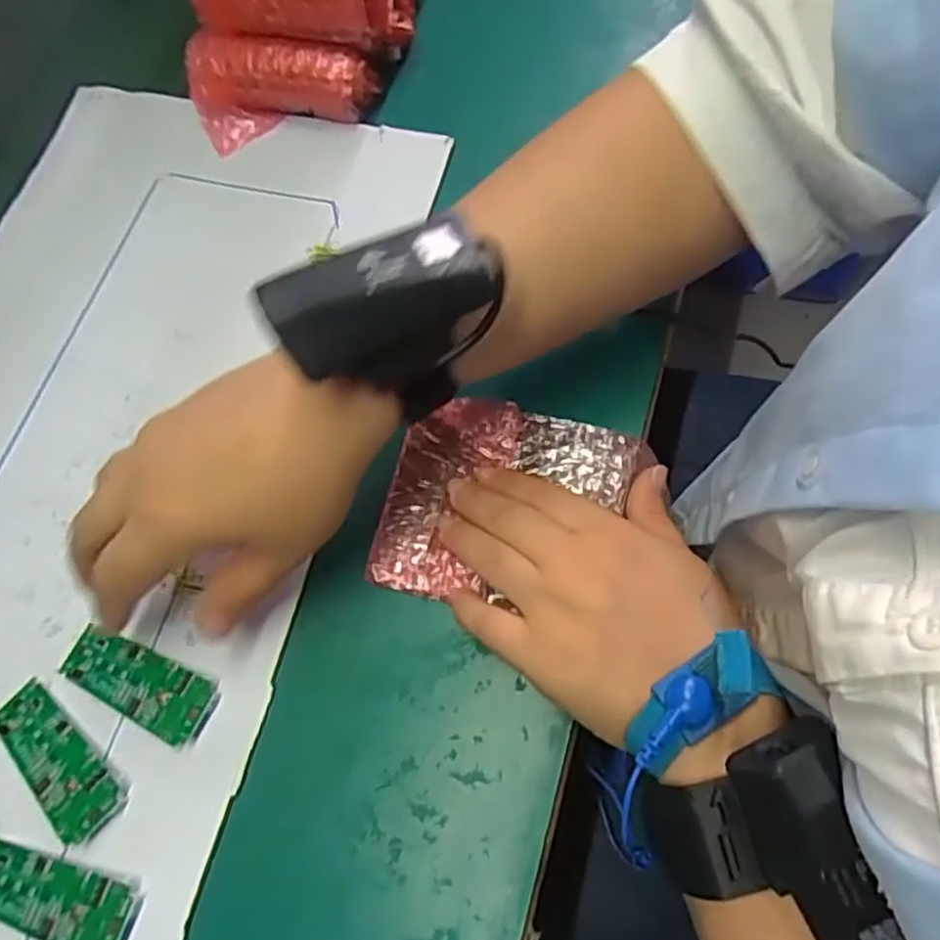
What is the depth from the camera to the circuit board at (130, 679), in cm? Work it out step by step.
Edges: (76, 641), (206, 723)
True size parallel to the image plane ≈ 6.8 cm
Size in the image = √((206 − 76)² + (723 − 641)²) = 154 px
Focal length ≈ 710 px
Depth = focal length × true size / size in the image = 710 × 6.8 / 154 = 31.4 cm
